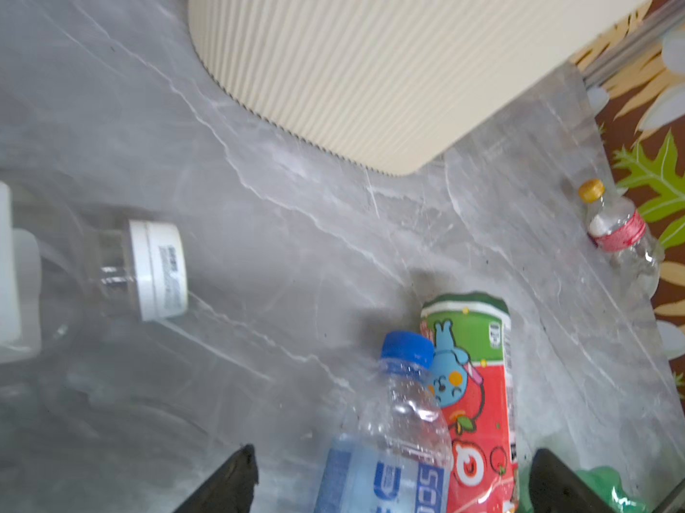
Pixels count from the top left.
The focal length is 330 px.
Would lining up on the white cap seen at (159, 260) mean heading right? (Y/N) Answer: N
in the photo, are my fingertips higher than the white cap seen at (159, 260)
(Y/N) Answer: N
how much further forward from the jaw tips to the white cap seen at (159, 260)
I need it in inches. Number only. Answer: 2.3
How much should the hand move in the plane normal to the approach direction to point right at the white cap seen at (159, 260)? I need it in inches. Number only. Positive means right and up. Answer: (-3.6, 1.5)
